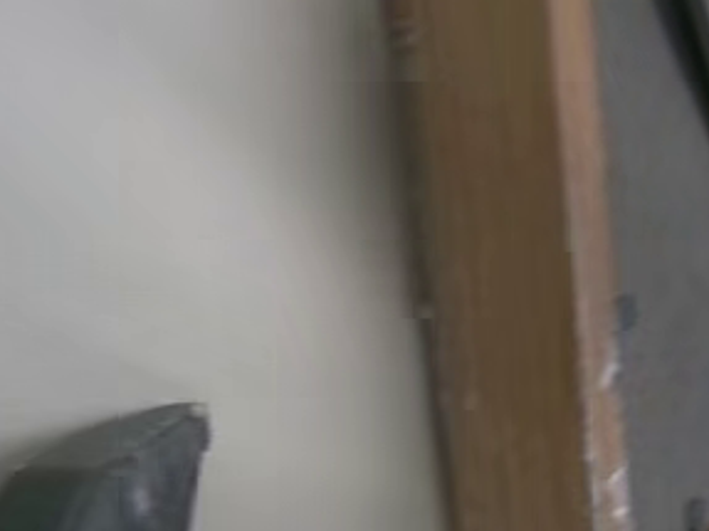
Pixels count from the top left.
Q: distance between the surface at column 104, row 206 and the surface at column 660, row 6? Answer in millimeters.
approx 79 mm
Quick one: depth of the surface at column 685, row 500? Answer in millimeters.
Roughly 131 mm.
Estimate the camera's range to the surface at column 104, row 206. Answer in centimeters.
That's 9.3 cm.
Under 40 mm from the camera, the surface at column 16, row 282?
No.
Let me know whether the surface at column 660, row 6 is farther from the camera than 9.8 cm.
Yes.
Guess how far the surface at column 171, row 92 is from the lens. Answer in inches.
Approximately 3.8 in.
